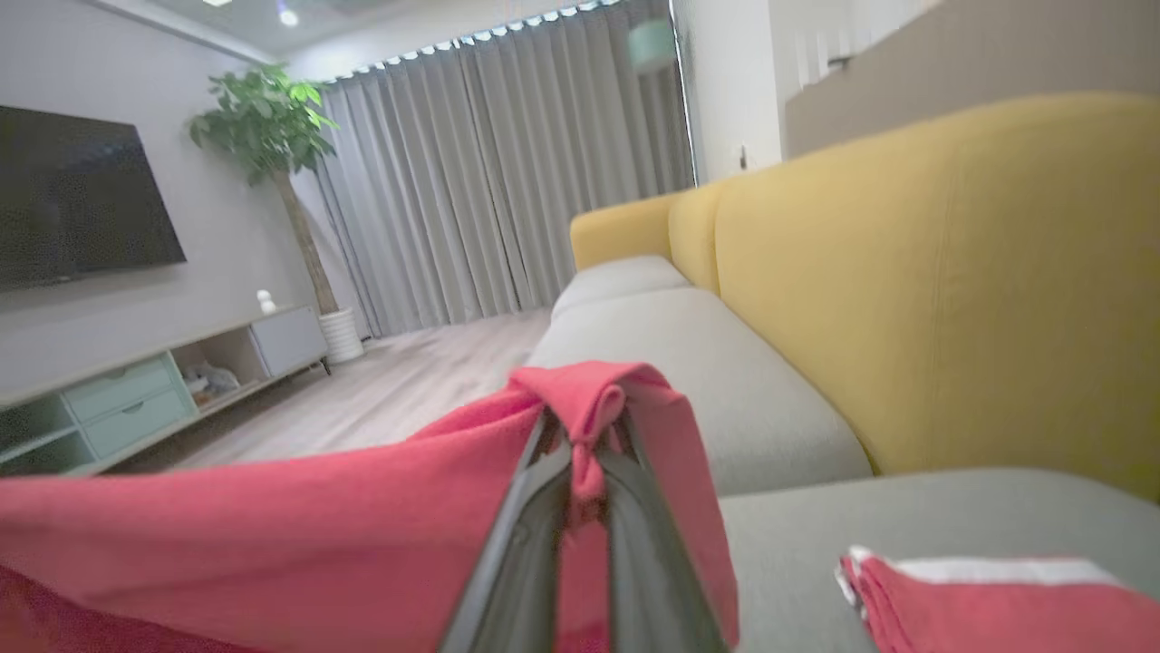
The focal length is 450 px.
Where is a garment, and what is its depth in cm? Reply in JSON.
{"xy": [308, 554], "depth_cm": 10.3}
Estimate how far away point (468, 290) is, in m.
3.768
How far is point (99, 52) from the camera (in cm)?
204.5
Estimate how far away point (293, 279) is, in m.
3.153
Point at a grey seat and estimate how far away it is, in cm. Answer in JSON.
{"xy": [1004, 513], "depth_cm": 33.8}
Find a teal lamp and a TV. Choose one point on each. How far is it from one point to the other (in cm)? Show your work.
Teal lamp: at (650, 37), depth ≈ 264.6 cm
TV: at (86, 225), depth ≈ 185.3 cm
Difference in the image plane ≈ 292.5 cm
Depth difference = 264.6 − 185.3 = 79.3 cm
Total distance = √(difference in the image plane² + depth difference²) = √(292.5² + 79.3²) = 303.1 cm
